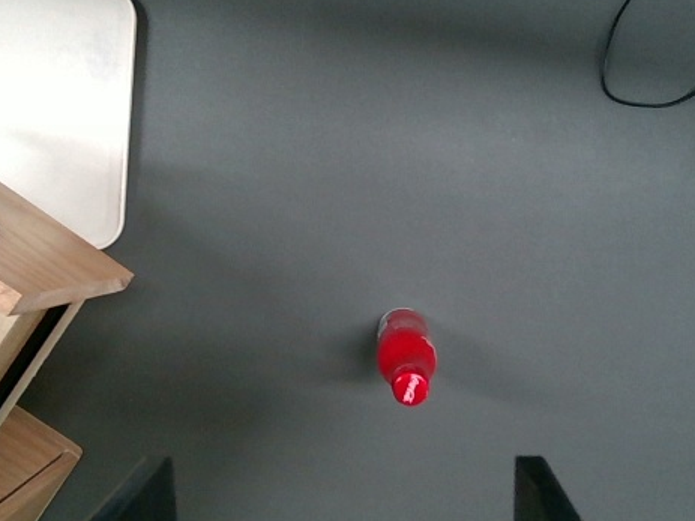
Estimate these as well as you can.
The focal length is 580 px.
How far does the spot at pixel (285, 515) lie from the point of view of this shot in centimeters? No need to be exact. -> 65 centimetres
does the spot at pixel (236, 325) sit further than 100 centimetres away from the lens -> No
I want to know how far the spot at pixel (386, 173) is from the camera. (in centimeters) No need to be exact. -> 60 centimetres
